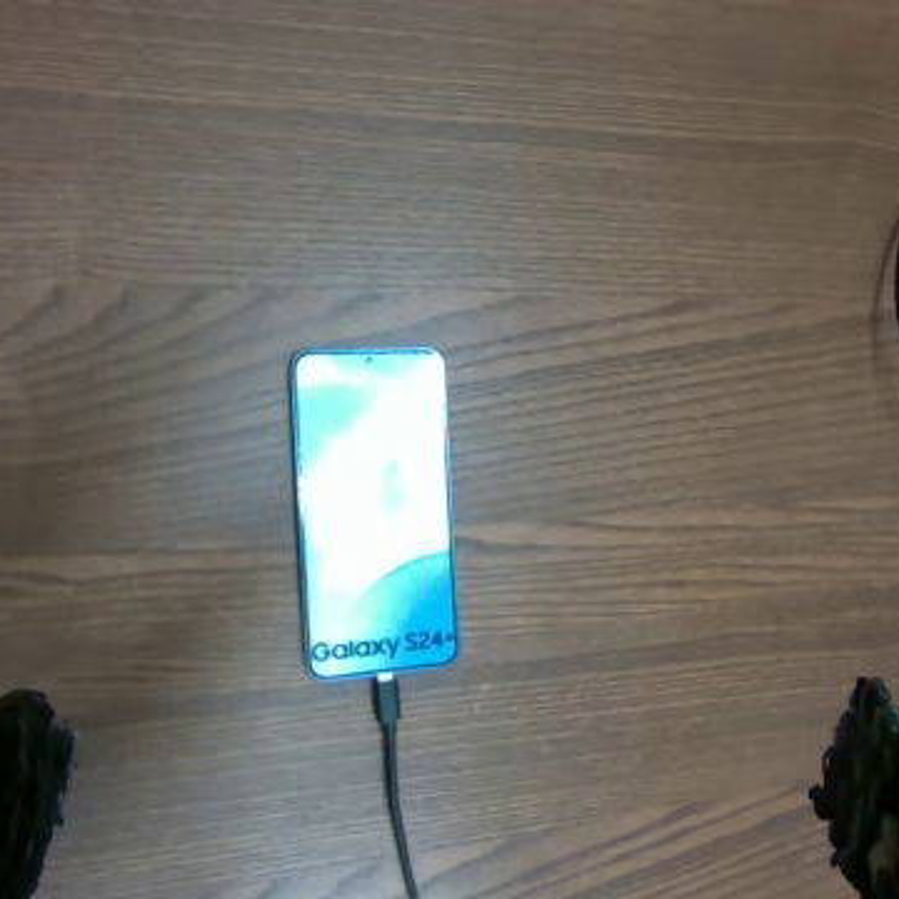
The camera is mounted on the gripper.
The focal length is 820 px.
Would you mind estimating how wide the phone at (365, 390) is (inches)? roughly 2.9 in
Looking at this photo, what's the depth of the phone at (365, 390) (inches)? roughly 15.7 in
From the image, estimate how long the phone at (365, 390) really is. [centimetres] roughly 15.6 cm
